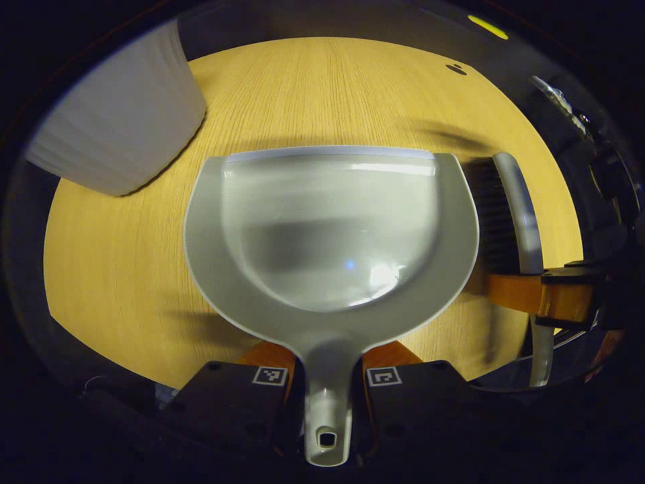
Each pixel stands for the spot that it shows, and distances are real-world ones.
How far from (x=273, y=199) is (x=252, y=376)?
133 millimetres

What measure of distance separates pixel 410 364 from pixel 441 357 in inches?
4.84

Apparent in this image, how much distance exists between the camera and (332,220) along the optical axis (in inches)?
6.13

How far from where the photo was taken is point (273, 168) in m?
0.156

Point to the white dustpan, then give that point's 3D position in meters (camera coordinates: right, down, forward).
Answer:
[331, 236], at (0.007, -0.005, 0.155)

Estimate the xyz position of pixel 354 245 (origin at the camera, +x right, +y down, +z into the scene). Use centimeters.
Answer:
(2.3, 0.2, 15.3)

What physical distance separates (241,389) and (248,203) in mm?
140

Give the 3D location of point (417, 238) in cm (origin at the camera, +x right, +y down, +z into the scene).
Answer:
(7.2, -0.3, 15.2)

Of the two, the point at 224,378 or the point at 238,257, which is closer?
the point at 224,378

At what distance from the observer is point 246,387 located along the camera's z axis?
2.41 inches

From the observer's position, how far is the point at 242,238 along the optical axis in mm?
154

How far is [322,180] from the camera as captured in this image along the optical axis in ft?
0.514

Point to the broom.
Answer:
(515, 214)

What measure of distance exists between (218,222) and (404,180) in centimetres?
14.9

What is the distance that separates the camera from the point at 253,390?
6.0 cm

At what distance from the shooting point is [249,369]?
74 millimetres

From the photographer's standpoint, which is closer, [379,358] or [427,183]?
[379,358]

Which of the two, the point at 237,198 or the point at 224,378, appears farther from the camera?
the point at 237,198

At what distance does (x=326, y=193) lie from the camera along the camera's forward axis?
15.7 centimetres

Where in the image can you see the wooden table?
(119, 269)

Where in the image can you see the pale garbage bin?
[119, 128]
